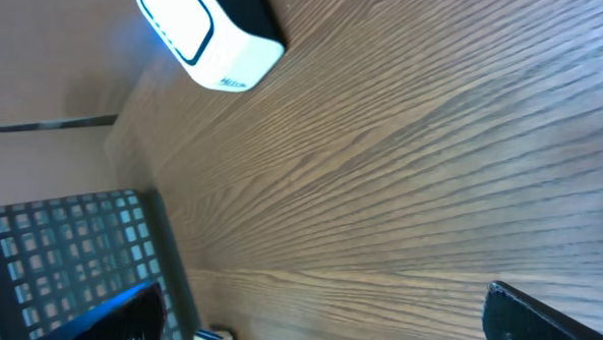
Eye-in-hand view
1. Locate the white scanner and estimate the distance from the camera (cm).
[208, 38], 28.5 cm
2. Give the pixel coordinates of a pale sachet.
no pale sachet in this image
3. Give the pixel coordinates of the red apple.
no red apple visible
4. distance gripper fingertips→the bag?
no bag in view
